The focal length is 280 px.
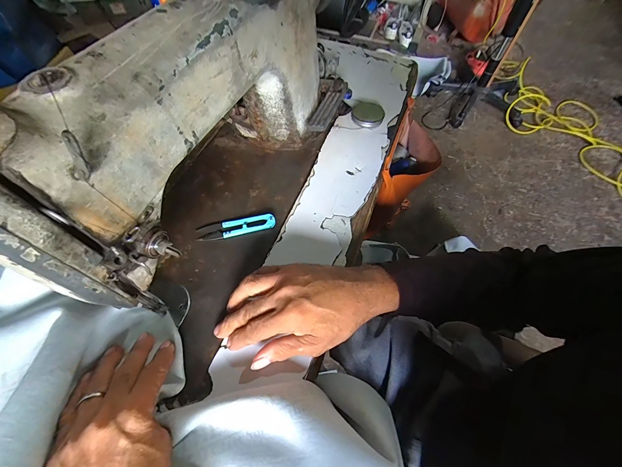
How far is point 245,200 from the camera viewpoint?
0.409 m

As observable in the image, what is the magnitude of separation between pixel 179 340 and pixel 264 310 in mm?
105

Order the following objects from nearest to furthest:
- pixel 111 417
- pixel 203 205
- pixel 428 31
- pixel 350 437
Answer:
pixel 111 417
pixel 350 437
pixel 203 205
pixel 428 31

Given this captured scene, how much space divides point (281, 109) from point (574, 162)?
174.0cm

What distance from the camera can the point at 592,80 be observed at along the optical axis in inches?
70.11

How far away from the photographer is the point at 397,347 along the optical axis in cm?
47.6

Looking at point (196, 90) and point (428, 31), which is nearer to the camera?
point (196, 90)

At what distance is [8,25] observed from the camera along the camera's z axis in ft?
4.023

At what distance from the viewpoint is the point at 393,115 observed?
49.1cm

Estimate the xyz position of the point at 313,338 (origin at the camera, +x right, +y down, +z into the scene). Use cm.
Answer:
(0.2, 10.0, 27.2)

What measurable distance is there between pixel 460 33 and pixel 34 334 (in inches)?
104.09

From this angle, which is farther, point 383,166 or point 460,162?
point 460,162

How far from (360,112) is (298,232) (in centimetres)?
24.0

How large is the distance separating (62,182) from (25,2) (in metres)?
1.938

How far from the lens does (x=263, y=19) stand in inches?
10.54

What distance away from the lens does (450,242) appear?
101.2 cm

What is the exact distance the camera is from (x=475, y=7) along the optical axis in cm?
172.2

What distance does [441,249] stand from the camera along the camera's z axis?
1.086m

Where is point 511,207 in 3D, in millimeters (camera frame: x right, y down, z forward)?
(925, -120, 1308)

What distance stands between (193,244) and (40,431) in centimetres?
21.3

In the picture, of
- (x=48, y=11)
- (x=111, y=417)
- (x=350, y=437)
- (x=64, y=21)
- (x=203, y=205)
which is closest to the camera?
(x=111, y=417)

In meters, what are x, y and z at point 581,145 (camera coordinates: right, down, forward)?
(1.415, -0.459, 1.482)

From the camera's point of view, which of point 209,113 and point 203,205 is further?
point 203,205
